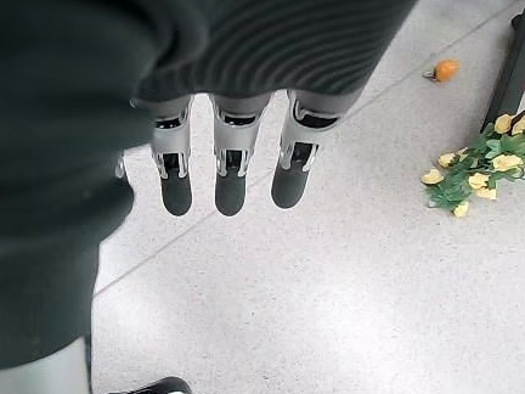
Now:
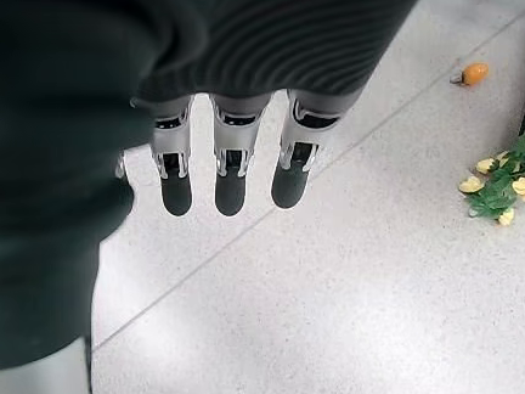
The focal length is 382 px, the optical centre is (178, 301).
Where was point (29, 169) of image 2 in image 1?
on the gripper
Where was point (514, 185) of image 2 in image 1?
[470, 180]
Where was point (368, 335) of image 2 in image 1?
[328, 311]
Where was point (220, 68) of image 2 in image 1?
on the gripper
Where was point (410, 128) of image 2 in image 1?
[382, 117]
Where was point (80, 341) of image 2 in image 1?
on the gripper
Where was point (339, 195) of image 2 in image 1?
[312, 177]
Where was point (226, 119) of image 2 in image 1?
on the gripper
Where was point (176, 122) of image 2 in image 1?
on the gripper
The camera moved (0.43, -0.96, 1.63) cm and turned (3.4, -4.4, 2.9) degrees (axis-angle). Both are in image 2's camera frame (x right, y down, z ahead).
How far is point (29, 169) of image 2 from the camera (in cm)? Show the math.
Same point in image 1: it moves with the camera, so can't triangulate
Depth by eye ≈ 4.9 cm
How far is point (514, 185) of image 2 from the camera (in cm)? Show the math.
Same point in image 1: (470, 180)
Lens distortion: small
Corrected for the turn = (470, 180) rotated by (-3.4, 4.4, -2.9) degrees = (507, 182)
Disparity in x = 507 - 514 = -7 px, too small to triangulate
Depth by eye ≈ 46.0 cm
